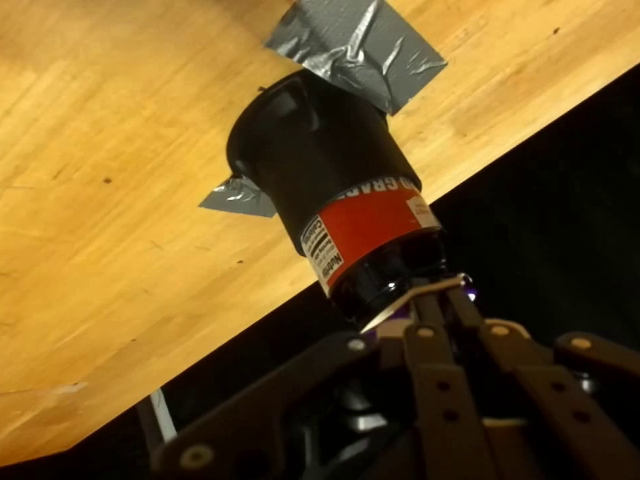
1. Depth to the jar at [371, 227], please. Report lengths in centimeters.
24.0 cm, roughly.
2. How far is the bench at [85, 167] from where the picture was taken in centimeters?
Around 25.2 cm.
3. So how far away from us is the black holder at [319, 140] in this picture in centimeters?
26.0 cm or so.
